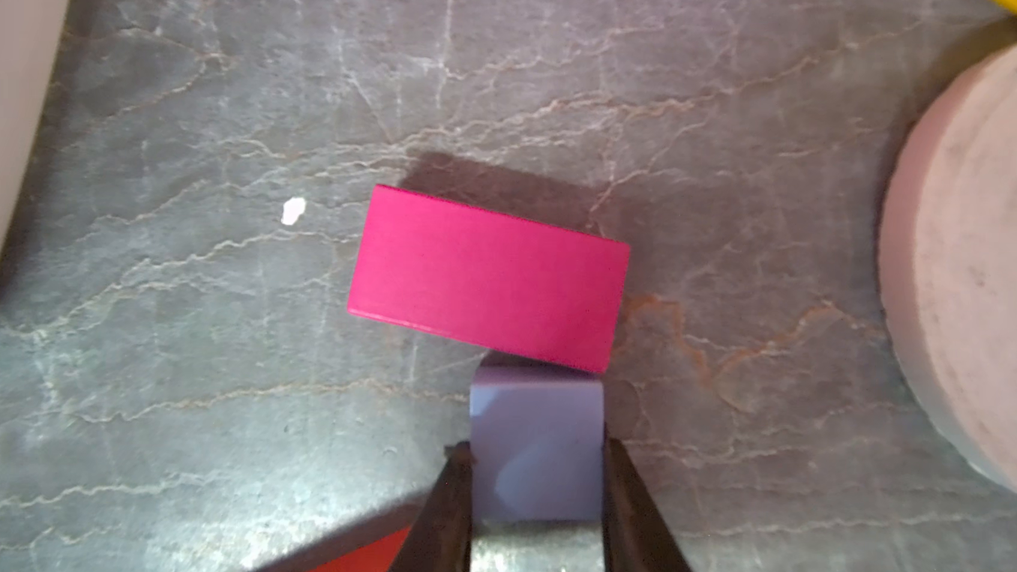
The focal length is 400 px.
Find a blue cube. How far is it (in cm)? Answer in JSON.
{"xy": [536, 410], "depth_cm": 9.1}
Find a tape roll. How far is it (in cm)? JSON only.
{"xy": [989, 260], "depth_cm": 10.0}
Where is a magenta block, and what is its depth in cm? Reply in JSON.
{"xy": [488, 275], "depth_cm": 9.2}
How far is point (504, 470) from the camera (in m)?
0.089
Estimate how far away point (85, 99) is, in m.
0.105
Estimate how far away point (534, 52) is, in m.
0.109
